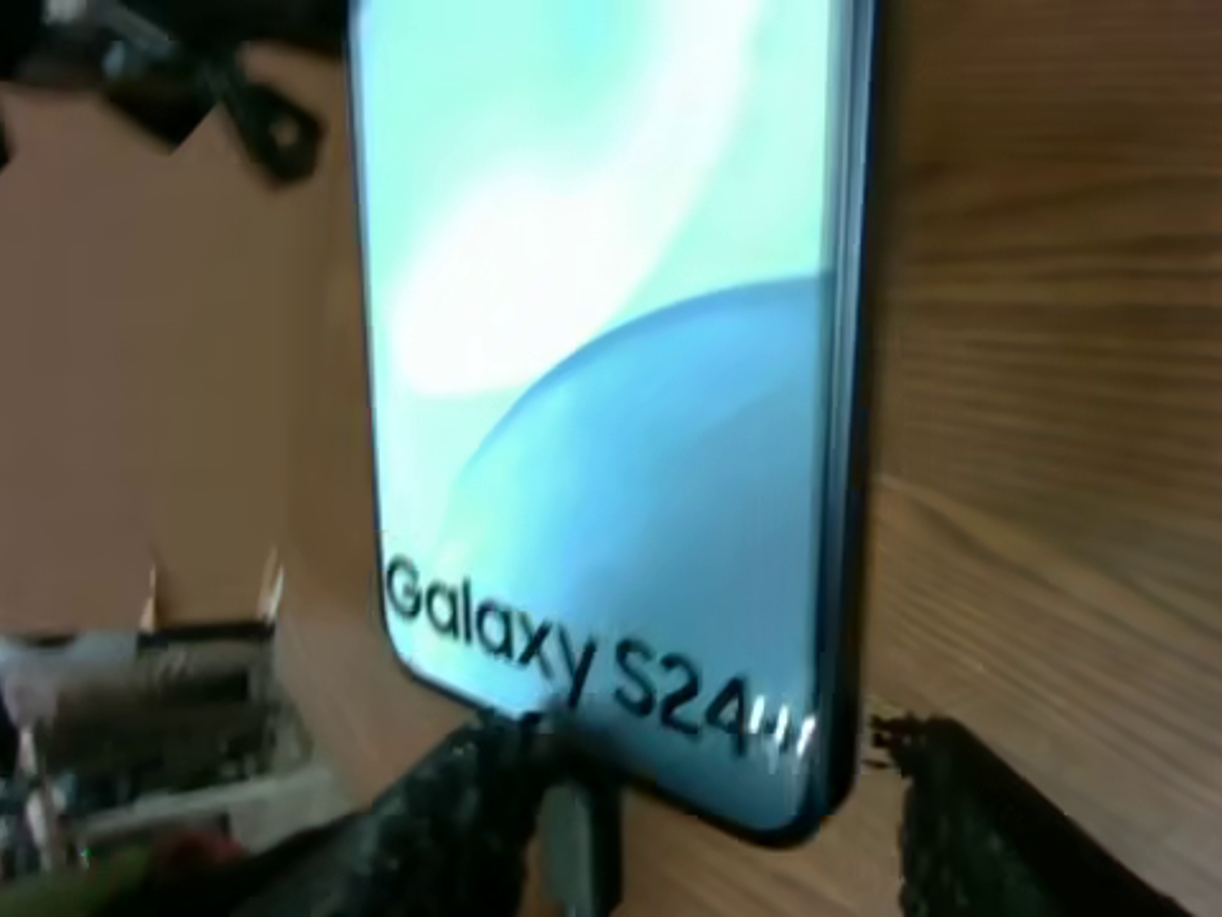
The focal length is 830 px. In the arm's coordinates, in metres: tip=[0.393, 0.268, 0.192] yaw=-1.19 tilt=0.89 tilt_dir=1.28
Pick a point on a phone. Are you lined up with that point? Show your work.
Phone: pixel (612, 149)
Going straight down, the gripper lands at: (729, 758)
Offset right in the image ≈ 0.006 m (measured parallel to the ground, though from here the point appears left of the landing spot)
Offset up in the image ≈ 0.062 m
Image right, in the arm's axes = (cos(yaw), sin(yaw)) = (cos(-1.19), sin(-1.19)) = (0.372, -0.928)
Image up, in the arm's axes = (-sin(yaw), cos(yaw)) = (0.928, 0.372)
Move = offset right × image right + offset up × image up = 0.006 × (0.372, -0.928) + 0.062 × (0.928, 0.372) = (0.060, 0.017) m
New position = tip + move = (0.393, 0.268) + (0.060, 0.017) = (0.453, 0.285) m
Distance to move = √(0.060² + 0.017²) = 0.062 m
Lined up (within 0.02 m)? 0.062 ≥ 0.02, so no
